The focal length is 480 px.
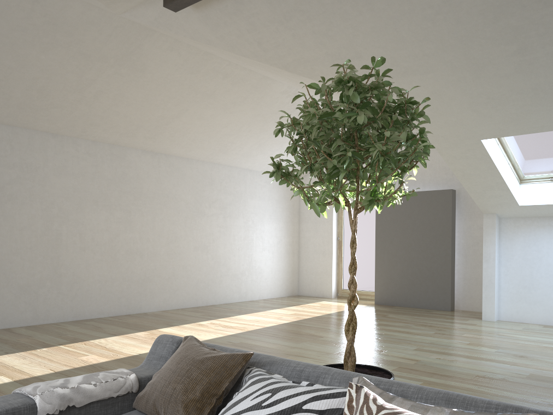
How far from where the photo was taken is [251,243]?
10.3 metres

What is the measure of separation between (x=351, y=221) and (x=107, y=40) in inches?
188

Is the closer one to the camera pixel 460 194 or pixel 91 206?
pixel 91 206

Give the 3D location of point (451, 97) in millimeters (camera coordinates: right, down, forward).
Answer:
(1916, -1205, 5303)

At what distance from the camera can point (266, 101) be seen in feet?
26.5

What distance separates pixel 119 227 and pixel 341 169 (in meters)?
6.71

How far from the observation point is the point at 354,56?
5.16 m

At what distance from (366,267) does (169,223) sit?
4.32m

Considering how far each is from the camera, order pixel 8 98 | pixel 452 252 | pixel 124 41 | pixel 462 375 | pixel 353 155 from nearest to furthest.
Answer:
1. pixel 353 155
2. pixel 462 375
3. pixel 124 41
4. pixel 8 98
5. pixel 452 252

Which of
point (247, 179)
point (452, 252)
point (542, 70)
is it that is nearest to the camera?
point (542, 70)

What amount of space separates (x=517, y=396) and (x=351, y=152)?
9.29 feet

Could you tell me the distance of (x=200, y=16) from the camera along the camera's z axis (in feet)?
17.4

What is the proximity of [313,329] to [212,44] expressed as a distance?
12.6 ft

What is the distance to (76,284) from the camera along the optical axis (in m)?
7.51

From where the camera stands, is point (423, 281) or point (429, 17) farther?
point (423, 281)

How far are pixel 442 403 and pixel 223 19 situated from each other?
4.67 meters

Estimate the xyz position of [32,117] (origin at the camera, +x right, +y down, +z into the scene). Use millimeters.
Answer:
(-3303, -1208, 6959)

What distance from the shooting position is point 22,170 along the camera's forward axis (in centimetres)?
708

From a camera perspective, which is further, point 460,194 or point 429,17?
point 460,194

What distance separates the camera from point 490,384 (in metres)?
3.91

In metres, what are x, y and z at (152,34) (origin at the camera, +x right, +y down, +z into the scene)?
(-1.47, -2.04, 6.07)

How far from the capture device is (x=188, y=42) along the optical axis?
6206 mm

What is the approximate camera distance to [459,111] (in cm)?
549
